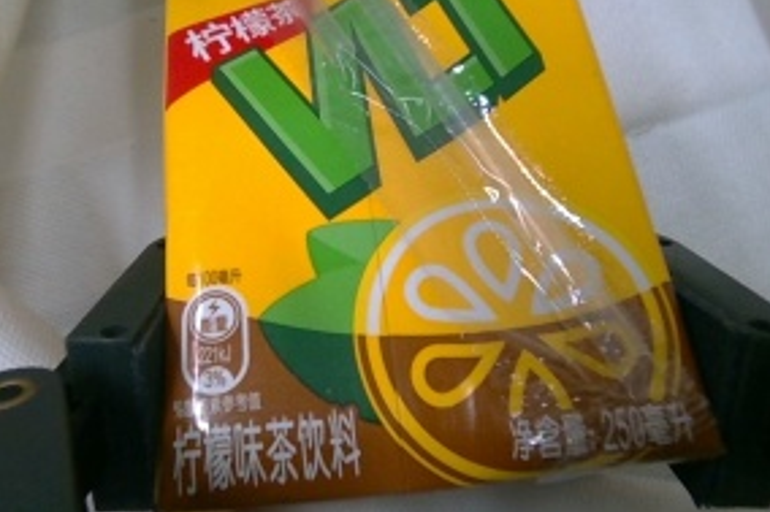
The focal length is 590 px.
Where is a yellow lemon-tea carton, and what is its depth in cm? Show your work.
Location: (391, 142)
Edges: (166, 205), (643, 205)
Apparent size = 643 − 166 = 477 px
Actual size ≈ 5.6 cm
Distance from the camera = focal length × actual size ÷ apparent size = 590 × 5.6 ÷ 477 = 6.9 cm
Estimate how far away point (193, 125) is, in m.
0.073
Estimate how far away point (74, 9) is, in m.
0.141
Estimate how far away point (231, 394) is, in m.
0.061
